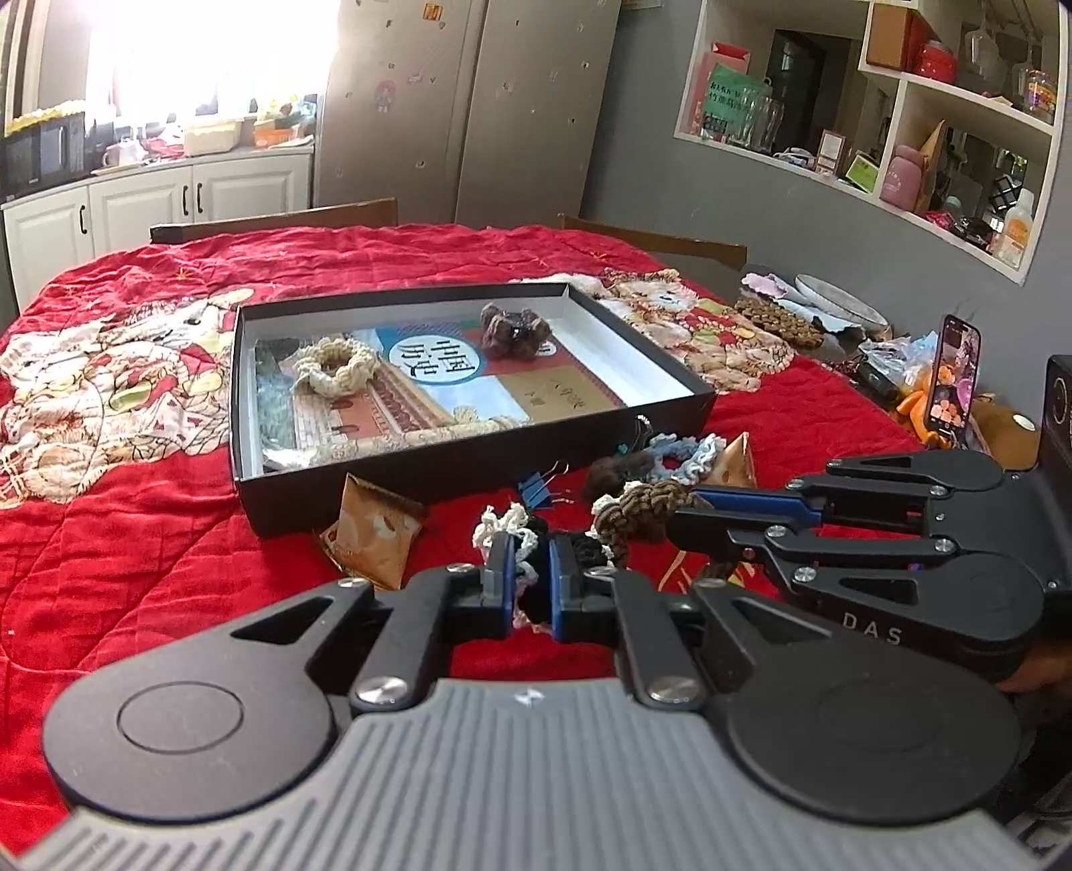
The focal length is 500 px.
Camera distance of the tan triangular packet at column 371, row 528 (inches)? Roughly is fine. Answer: 8 inches or so.
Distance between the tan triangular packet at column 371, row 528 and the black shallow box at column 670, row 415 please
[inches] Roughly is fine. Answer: Roughly 8 inches in a straight line.
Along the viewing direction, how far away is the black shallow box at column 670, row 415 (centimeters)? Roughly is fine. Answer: 33 centimeters.
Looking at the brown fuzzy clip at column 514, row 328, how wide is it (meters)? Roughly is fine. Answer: 0.06 meters
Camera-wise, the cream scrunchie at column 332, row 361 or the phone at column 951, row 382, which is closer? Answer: The nearer one is the cream scrunchie.
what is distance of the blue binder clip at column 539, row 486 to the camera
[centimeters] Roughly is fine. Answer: 29 centimeters, roughly.
